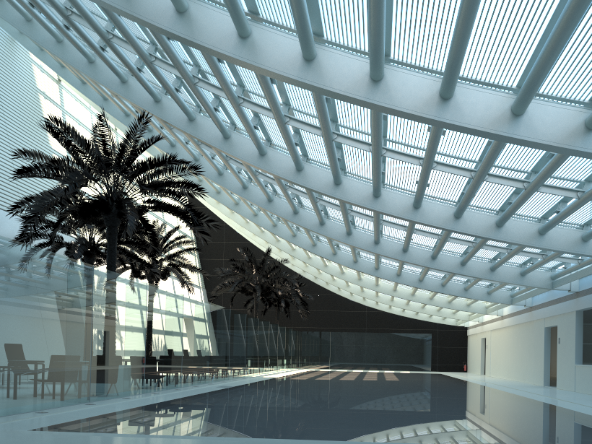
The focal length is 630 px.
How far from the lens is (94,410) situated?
10613 mm

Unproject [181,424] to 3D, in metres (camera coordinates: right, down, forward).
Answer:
(-1.69, 2.93, 8.93)

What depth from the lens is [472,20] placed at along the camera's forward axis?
22.4 feet

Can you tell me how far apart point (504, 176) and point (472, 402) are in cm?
579

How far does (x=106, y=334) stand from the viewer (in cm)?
1277

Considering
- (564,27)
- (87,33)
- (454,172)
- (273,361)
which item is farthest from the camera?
(273,361)

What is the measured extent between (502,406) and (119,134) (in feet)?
93.5

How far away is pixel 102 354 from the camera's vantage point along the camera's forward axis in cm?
1251

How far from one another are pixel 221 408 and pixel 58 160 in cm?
672

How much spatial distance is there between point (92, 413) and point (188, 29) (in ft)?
19.9

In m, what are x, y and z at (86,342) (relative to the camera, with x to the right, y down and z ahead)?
(-3.97, 2.27, 11.88)

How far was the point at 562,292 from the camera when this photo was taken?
21384mm

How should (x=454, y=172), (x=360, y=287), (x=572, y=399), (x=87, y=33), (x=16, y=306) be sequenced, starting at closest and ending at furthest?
(x=16, y=306) < (x=454, y=172) < (x=87, y=33) < (x=572, y=399) < (x=360, y=287)

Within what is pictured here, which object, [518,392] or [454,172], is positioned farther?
[518,392]

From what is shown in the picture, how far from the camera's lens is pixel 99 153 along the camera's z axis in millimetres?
14523

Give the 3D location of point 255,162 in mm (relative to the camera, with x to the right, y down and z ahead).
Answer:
(-948, -1341, 15397)

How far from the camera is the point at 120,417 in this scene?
9677mm

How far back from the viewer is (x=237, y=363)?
24.3 m

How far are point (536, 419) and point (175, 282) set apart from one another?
103ft

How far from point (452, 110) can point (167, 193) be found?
895cm

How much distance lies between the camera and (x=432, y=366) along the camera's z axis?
1709 inches

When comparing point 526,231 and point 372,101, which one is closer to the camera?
point 372,101

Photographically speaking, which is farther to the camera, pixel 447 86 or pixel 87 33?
pixel 87 33
